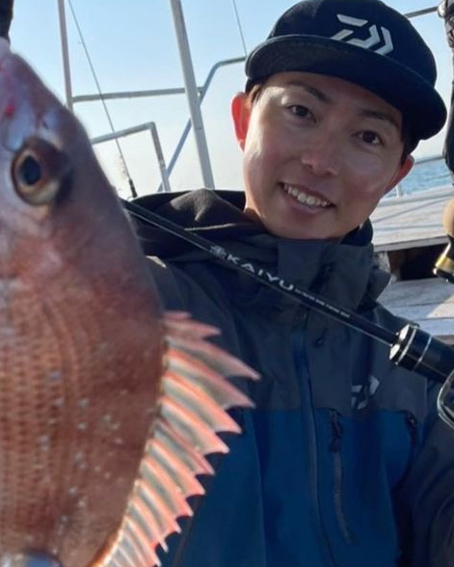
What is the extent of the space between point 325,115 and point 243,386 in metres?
0.65

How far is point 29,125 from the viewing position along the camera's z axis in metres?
1.19

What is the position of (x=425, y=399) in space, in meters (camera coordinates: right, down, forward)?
(0.48, 0.28, 2.12)

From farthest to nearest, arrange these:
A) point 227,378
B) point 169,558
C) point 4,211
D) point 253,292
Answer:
point 253,292 > point 169,558 > point 227,378 > point 4,211

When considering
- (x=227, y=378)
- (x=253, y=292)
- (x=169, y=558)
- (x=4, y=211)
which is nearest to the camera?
(x=4, y=211)

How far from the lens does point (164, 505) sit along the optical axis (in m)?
1.33

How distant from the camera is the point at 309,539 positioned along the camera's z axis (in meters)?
1.86

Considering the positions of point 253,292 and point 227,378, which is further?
point 253,292

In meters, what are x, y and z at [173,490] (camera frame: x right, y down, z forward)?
(-0.08, 0.31, 1.33)

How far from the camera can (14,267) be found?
3.96 ft

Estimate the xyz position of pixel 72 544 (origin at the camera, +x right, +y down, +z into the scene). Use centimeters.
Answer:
(-22, 38, 128)

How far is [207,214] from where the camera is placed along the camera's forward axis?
6.99 ft

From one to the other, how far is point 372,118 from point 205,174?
462 centimetres

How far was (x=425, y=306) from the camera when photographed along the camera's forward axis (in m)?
5.83

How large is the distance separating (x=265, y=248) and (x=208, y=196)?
0.68ft

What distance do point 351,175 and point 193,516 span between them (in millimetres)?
848

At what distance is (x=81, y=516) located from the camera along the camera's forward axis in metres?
1.27

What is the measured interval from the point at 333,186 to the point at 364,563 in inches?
33.2

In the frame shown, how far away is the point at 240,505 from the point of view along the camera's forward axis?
6.05ft

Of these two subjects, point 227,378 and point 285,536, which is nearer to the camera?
point 227,378

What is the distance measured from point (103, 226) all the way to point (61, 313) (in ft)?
0.44

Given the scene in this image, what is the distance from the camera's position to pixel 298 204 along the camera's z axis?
207 cm

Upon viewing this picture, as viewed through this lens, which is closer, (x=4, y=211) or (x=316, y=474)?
(x=4, y=211)
